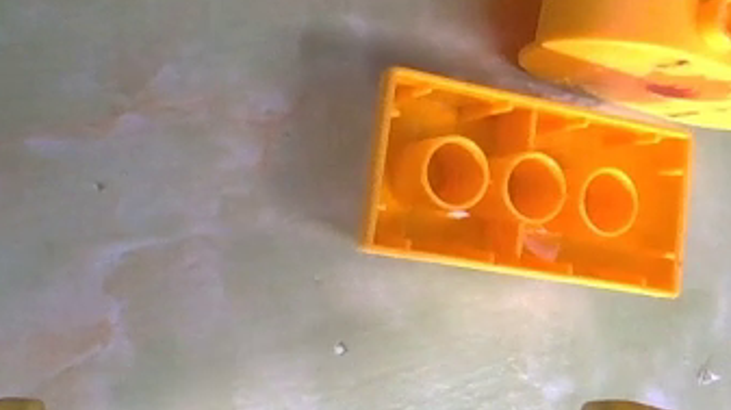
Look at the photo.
> To place a cup beside the flat orange lego brick at <528, 185> on the side away from the rounded orange lego at <686, 1>, should it go left or right of the flat orange lego brick at <528, 185> in the image?
left
> If the photo were cut vertically halfway between the rounded orange lego at <686, 1> and the flat orange lego brick at <528, 185>, would the flat orange lego brick at <528, 185> be on the right or left piece?
left
